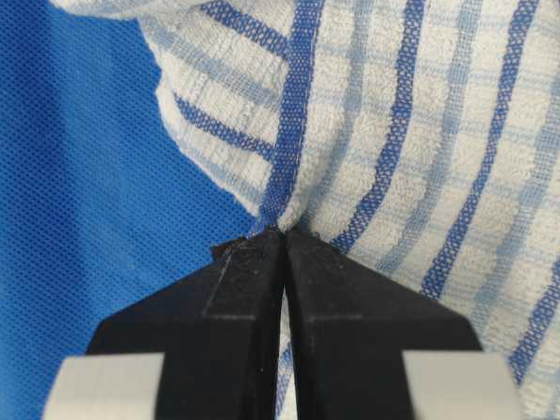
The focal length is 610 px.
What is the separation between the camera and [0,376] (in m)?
0.180

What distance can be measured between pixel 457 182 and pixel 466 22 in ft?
0.137

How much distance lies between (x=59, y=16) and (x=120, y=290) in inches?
3.19

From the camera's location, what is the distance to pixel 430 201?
0.164 metres

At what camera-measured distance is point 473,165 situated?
6.42 inches

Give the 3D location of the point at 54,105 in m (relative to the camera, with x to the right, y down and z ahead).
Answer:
(-0.065, -0.030, 0.178)

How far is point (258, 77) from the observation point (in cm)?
16.2

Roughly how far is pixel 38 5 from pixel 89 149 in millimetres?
44

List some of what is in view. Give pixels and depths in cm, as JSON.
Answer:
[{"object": "towel", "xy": [427, 124], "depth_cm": 16.3}]

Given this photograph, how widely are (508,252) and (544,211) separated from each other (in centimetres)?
1.4

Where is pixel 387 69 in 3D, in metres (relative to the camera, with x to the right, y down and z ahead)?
(0.028, -0.037, 0.162)

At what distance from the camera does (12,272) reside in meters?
0.179

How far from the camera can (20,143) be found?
0.584 feet

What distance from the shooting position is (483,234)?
0.539ft

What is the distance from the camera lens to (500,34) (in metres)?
0.160
